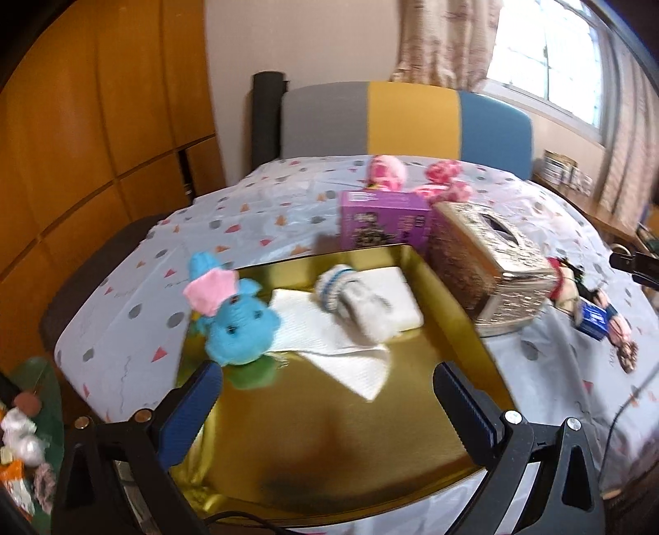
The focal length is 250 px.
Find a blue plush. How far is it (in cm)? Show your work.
Location: (241, 331)
Opposite edges: (218, 308), (269, 348)
Size in the image = √((269 − 218)² + (348 − 308)²) = 65 px
True size ≈ 6.5 cm
Distance = focal length × true size / size in the image = 250 × 6.5 / 65 = 25.0 cm
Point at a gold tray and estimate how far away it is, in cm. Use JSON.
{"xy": [296, 452], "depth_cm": 18.9}
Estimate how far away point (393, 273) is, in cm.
33.0
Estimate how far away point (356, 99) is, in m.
0.834
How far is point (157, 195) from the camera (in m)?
0.884
